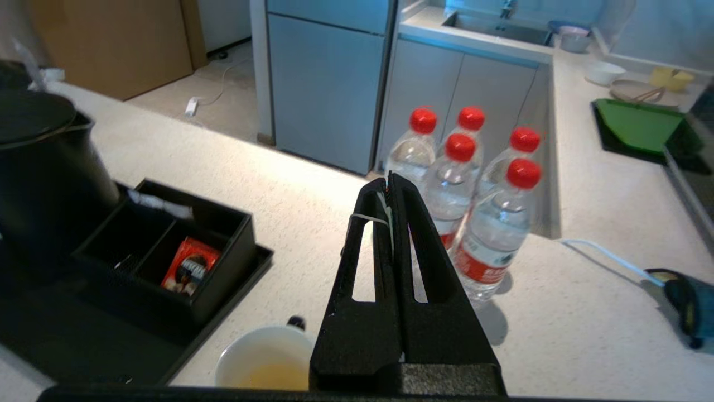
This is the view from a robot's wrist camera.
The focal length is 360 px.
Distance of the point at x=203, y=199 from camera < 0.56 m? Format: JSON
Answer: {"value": true}
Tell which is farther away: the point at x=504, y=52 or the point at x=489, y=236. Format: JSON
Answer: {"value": "point at x=504, y=52"}
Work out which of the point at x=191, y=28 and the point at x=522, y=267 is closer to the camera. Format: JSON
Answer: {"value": "point at x=522, y=267"}
